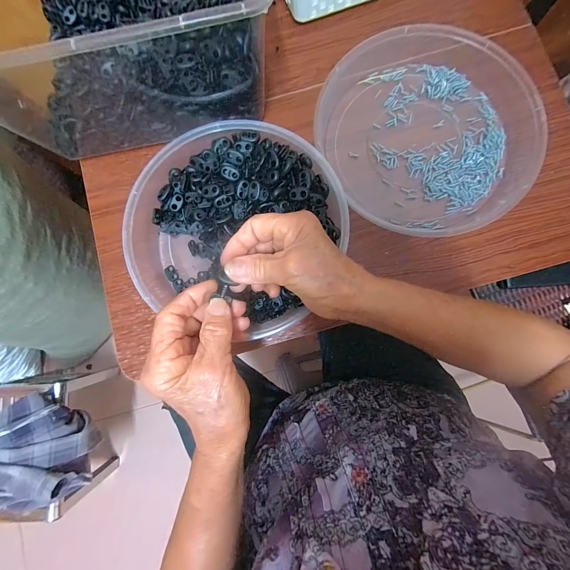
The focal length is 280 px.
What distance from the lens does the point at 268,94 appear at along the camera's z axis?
0.337 metres

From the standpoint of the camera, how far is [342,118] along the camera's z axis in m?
0.327

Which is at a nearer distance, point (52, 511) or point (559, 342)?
point (559, 342)

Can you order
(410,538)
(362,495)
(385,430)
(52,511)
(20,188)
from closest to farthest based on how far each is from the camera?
1. (410,538)
2. (362,495)
3. (385,430)
4. (20,188)
5. (52,511)

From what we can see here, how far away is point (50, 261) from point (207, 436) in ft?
1.571

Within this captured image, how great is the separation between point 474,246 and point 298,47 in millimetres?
327

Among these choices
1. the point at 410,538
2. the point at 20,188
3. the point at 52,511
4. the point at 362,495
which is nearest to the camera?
the point at 410,538

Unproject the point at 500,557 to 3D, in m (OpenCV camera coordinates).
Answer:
(0.122, 0.154, 0.159)

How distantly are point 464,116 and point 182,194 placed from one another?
34.1 cm

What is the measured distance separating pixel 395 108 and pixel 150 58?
267mm

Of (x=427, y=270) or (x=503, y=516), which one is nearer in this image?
(x=503, y=516)

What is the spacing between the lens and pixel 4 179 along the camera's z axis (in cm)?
39.9

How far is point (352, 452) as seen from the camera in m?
0.253

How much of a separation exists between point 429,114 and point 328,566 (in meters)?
0.435

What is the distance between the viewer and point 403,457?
0.231m

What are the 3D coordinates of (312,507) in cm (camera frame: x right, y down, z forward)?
(2.2, 18.2, 22.8)

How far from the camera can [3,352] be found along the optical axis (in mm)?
695

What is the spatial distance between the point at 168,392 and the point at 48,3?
487mm

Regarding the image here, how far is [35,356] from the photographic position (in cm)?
79.2

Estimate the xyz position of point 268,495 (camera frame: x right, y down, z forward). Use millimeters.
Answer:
(-17, 219, 291)

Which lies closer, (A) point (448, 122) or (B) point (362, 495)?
(B) point (362, 495)

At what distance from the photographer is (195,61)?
0.846 ft

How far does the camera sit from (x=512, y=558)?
15.6 cm
